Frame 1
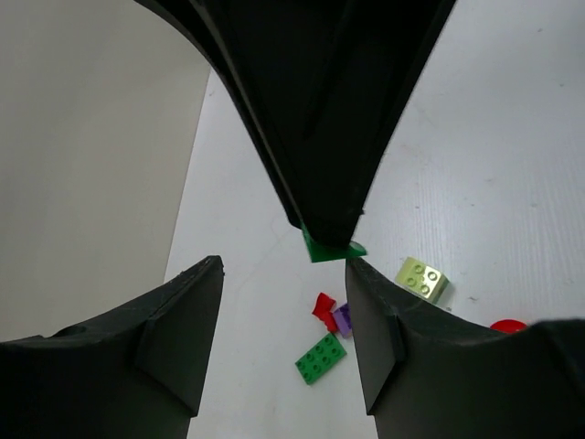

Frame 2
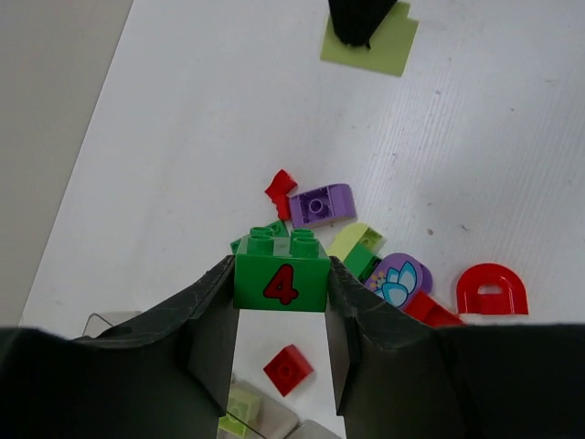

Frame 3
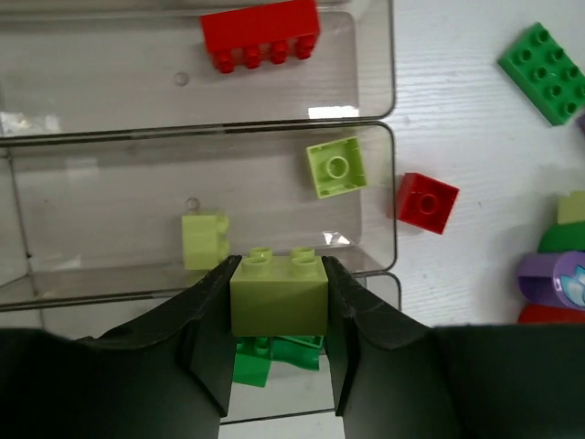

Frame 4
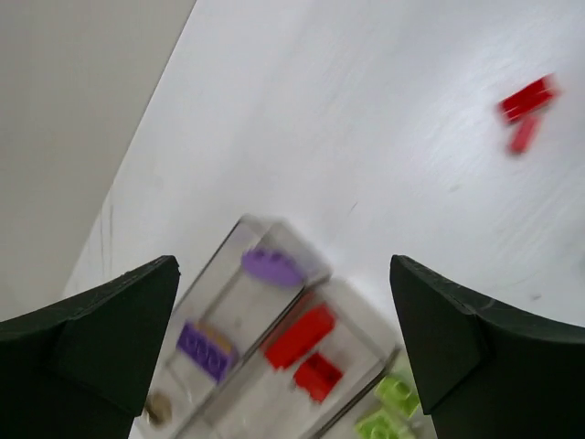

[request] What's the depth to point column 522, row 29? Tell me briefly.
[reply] Somewhere near 10.1 inches.
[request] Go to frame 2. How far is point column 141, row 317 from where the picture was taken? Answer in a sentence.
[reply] It's about 3.3 inches away.
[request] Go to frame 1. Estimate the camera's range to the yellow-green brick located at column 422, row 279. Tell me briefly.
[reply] About 14.9 inches from the camera.
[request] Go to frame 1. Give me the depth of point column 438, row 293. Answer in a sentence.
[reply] It's about 15.2 inches away.
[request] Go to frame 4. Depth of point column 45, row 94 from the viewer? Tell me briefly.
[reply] 12.3 inches.
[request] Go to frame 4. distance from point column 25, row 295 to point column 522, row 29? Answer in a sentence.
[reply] I get 22.6 inches.
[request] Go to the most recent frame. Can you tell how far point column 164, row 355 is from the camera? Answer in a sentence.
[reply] Point column 164, row 355 sits about 15.9 inches away.
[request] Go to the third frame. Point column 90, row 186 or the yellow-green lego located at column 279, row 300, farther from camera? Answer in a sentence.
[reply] That would be point column 90, row 186.
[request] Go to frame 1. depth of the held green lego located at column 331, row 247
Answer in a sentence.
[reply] I'd say 4.6 inches.
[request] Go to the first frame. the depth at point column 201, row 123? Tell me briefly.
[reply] Roughly 30.1 inches.
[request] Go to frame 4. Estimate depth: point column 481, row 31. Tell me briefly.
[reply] Close to 10.5 inches.
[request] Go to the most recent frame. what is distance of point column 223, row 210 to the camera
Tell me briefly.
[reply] Depth: 14.5 inches.
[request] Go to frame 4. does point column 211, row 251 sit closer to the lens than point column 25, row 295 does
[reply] Yes
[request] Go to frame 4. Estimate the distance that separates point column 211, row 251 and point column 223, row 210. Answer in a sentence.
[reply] The distance is about 1.8 inches.
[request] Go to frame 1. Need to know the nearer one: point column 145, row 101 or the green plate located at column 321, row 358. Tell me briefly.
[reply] Closer: the green plate located at column 321, row 358
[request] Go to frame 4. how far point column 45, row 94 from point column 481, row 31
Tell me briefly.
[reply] Estimated: 14.3 inches.
